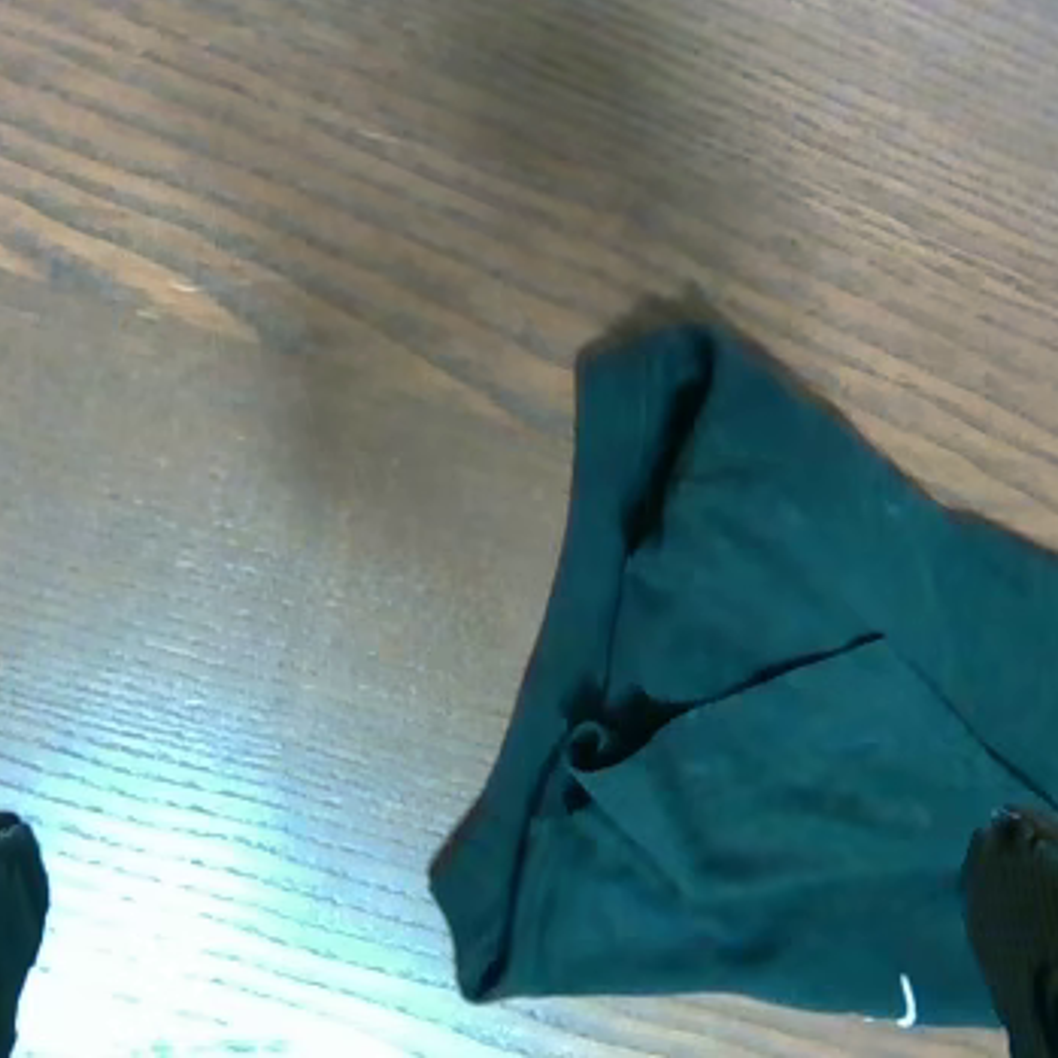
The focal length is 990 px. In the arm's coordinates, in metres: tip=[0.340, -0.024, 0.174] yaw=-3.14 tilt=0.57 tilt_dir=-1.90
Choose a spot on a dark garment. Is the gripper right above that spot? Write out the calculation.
Dark garment: pixel (835, 674)
Spot straight below the gripper: (368, 686)
Error right in the picture ≈ 0.141 m
Error up in the picture ≈ 0.002 m
Picture right, in the arm's axes = (cos(yaw), sin(yaw)) = (cos(-3.14), sin(-3.14)) = (-1.000, -0.002)
Picture up, in the arm's axes = (-sin(yaw), cos(yaw)) = (0.002, -1.000)
Move = error right × picture right + error up × picture up = 0.141 × (-1.000, -0.002) + 0.002 × (0.002, -1.000) = (-0.141, -0.002) m
Goal = tip + move = (0.340, -0.024) + (-0.141, -0.002) = (0.199, -0.026) m
Distance to move = √((-0.141)² + (-0.002)²) = 0.141 m
Lined up (within 0.02 m)? 0.141 ≥ 0.02, so no
